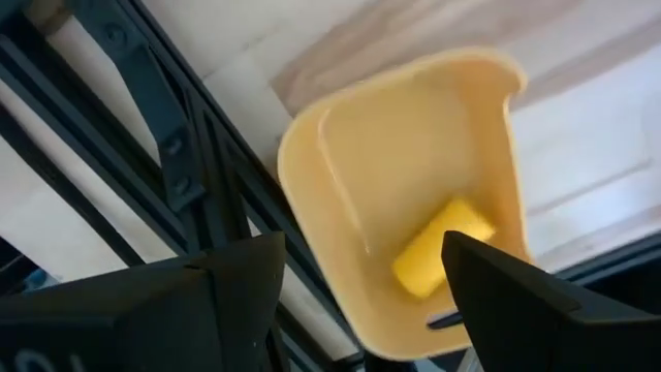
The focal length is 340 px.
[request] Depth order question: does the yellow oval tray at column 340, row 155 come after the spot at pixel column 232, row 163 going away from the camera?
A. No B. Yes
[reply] B. Yes
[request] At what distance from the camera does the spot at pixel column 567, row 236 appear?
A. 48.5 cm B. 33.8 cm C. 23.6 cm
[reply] C. 23.6 cm
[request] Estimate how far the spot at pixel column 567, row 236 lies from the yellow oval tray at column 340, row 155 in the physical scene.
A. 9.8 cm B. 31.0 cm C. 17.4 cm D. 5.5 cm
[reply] C. 17.4 cm
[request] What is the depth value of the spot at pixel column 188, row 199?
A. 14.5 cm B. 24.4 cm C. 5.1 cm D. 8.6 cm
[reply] A. 14.5 cm
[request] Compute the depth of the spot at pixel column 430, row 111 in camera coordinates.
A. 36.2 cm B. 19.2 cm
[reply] B. 19.2 cm
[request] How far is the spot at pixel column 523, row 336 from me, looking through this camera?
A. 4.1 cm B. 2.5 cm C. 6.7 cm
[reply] C. 6.7 cm
